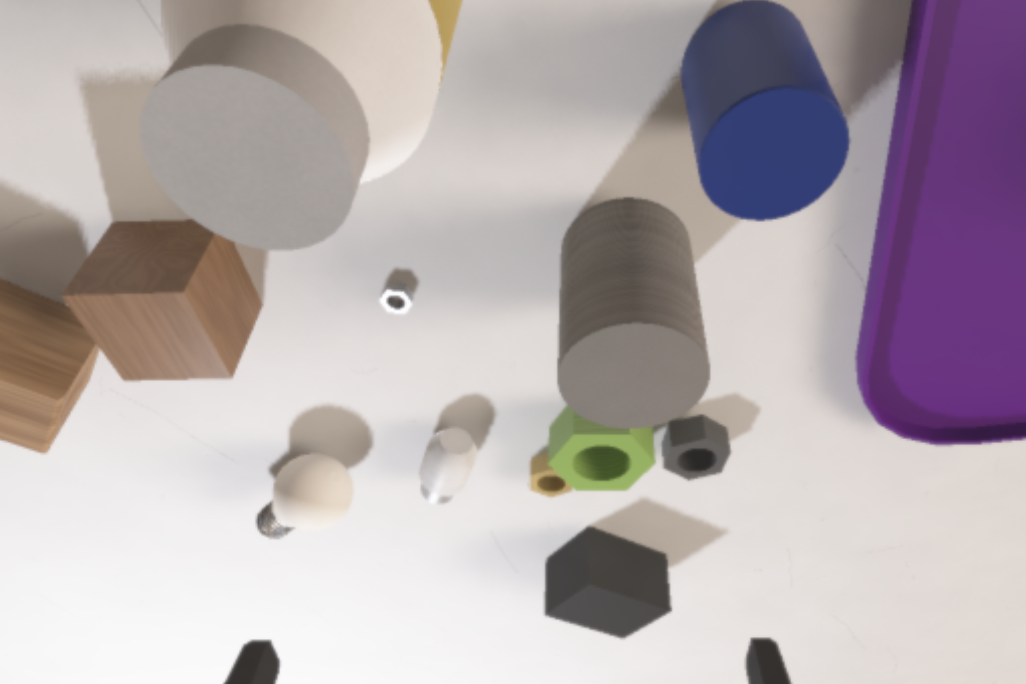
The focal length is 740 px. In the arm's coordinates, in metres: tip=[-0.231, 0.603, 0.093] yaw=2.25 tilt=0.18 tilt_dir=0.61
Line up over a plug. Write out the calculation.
Plug: at (447, 465)
Where the gripper would land: (542, 171)
Error right in the image ~ -0.042 m
Error up in the image ~ -0.123 m
Image right, in the arm's axes = (cos(yaw), sin(yaw)) = (cos(2.25), sin(2.25)) = (-0.628, 0.778)
Image up, in the arm's axes = (-sin(yaw), cos(yaw)) = (-0.778, -0.628)
Move = error right * image right + error up * image up = -0.042 * (-0.628, 0.778) + (-0.123) * (-0.778, -0.628) = (0.122, 0.045) m
New position = tip + move = (-0.231, 0.603) + (0.122, 0.045) = (-0.109, 0.648) m
Distance to move = sqrt(0.122**2 + 0.045**2) = 0.130 m
Lined up to begin with (within 0.02 m)? 0.130 >= 0.02, so no
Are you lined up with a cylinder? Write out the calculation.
Cylinder: at (630, 316)
Where the gripper would land: (542, 171)
Error right in the image ~ 0.026 m
Error up in the image ~ -0.009 m
Image right, in the arm's axes = (cos(yaw), sin(yaw)) = (cos(2.25), sin(2.25)) = (-0.628, 0.778)
Image up, in the arm's axes = (-sin(yaw), cos(yaw)) = (-0.778, -0.628)
Move = error right * image right + error up * image up = 0.026 * (-0.628, 0.778) + (-0.009) * (-0.778, -0.628) = (-0.009, 0.026) m
New position = tip + move = (-0.231, 0.603) + (-0.009, 0.026) = (-0.240, 0.629) m
Distance to move = sqrt((-0.009)**2 + 0.026**2) = 0.028 m
Lined up (within 0.02 m)? 0.028 >= 0.02, so no
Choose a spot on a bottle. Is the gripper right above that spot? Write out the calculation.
Bottle: at (296, 75)
Where the gripper would land: (542, 171)
Error right in the image ~ -0.029 m
Error up in the image ~ 0.074 m
Image right, in the arm's axes = (cos(yaw), sin(yaw)) = (cos(2.25), sin(2.25)) = (-0.628, 0.778)
Image up, in the arm's axes = (-sin(yaw), cos(yaw)) = (-0.778, -0.628)
Move = error right * image right + error up * image up = -0.029 * (-0.628, 0.778) + 0.074 * (-0.778, -0.628) = (-0.039, -0.069) m
New position = tip + move = (-0.231, 0.603) + (-0.039, -0.069) = (-0.270, 0.534) m
Distance to move = sqrt((-0.039)**2 + (-0.069)**2) = 0.079 m
Lined up (within 0.02 m)? 0.079 >= 0.02, so no
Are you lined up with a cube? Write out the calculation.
Cube: at (165, 300)
Where the gripper would land: (542, 171)
Error right in the image ~ -0.110 m
Error up in the image ~ -0.022 m
Image right, in the arm's axes = (cos(yaw), sin(yaw)) = (cos(2.25), sin(2.25)) = (-0.628, 0.778)
Image up, in the arm's axes = (-sin(yaw), cos(yaw)) = (-0.778, -0.628)
Move = error right * image right + error up * image up = -0.110 * (-0.628, 0.778) + (-0.022) * (-0.778, -0.628) = (0.086, -0.072) m
New position = tip + move = (-0.231, 0.603) + (0.086, -0.072) = (-0.145, 0.531) m
Distance to move = sqrt(0.086**2 + (-0.072)**2) = 0.112 m
Lined up (within 0.02 m)? 0.112 >= 0.02, so no
